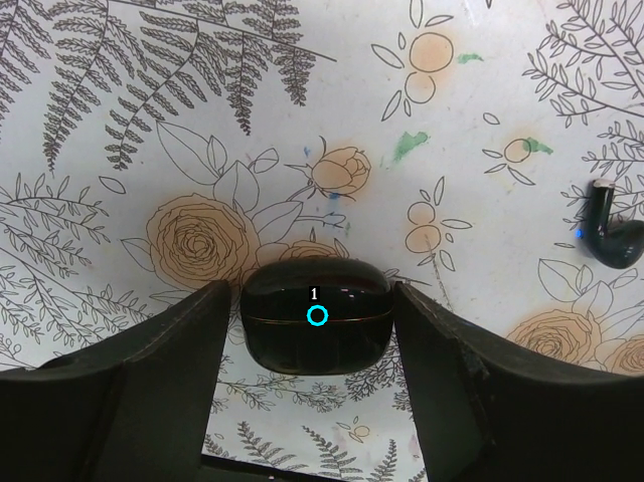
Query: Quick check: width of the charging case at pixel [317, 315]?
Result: 53 mm or so.
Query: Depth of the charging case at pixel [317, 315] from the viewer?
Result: The depth is 130 mm.
